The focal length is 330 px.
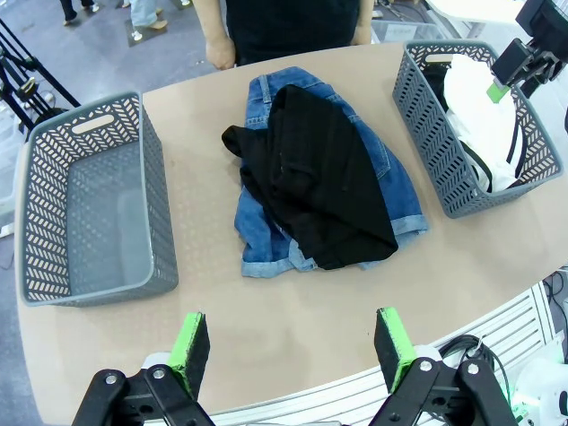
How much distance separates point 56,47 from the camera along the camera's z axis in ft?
6.222

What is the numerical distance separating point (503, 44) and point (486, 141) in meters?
1.761

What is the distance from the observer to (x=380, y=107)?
578mm

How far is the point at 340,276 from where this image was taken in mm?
474

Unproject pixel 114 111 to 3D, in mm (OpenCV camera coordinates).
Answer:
(-276, -166, 463)

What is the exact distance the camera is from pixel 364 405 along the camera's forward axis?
20.77 inches

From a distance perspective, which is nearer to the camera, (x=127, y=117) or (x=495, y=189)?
(x=495, y=189)

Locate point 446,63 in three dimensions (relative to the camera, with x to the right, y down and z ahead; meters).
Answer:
(0.321, -0.297, 0.539)

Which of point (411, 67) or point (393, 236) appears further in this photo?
point (411, 67)

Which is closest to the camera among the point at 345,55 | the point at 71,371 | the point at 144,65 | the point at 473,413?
the point at 473,413

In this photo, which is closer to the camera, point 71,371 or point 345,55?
point 71,371

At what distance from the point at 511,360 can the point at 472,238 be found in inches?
13.39

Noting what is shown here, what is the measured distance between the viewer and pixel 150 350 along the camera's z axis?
0.433m

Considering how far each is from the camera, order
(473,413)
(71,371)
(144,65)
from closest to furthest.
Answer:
1. (473,413)
2. (71,371)
3. (144,65)

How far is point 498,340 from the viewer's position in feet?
1.831

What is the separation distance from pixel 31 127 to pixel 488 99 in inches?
69.19

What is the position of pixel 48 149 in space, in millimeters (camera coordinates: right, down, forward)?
(-418, -114, 464)

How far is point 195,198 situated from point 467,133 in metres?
0.441

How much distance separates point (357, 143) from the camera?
1.538 feet

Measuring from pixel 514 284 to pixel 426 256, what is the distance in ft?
0.624

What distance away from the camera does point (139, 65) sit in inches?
69.26

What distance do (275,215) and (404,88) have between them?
0.333 meters

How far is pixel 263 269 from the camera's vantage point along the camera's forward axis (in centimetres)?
45.4
